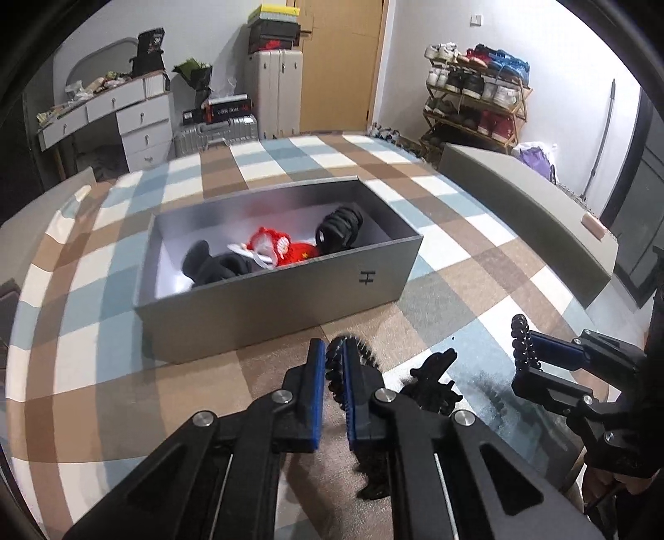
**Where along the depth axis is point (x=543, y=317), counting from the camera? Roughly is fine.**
21 centimetres, roughly.

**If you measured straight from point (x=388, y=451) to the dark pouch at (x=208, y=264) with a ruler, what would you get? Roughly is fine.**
Close to 17 centimetres.

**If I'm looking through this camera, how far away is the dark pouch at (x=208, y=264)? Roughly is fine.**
Somewhere near 17 centimetres.

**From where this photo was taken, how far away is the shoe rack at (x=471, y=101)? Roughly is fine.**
Depth: 109 centimetres.

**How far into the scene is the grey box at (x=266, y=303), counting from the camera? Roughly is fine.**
The depth is 14 centimetres.

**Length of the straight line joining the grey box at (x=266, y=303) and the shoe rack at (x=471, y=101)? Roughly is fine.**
About 171 centimetres.

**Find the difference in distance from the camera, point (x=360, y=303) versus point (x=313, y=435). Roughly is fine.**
Looks like 12 centimetres.

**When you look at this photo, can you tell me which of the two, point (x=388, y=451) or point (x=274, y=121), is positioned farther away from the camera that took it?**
Point (x=274, y=121) is further.

